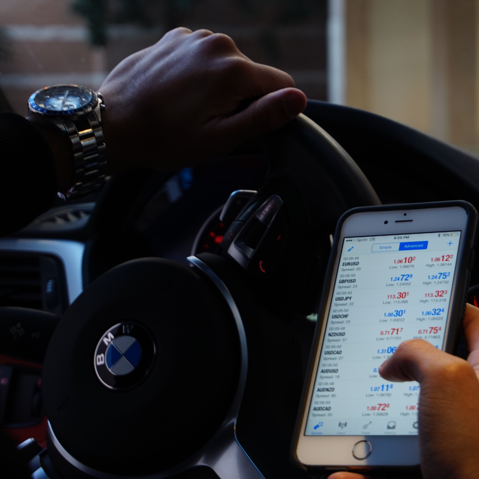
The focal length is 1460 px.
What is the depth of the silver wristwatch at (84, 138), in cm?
91.6
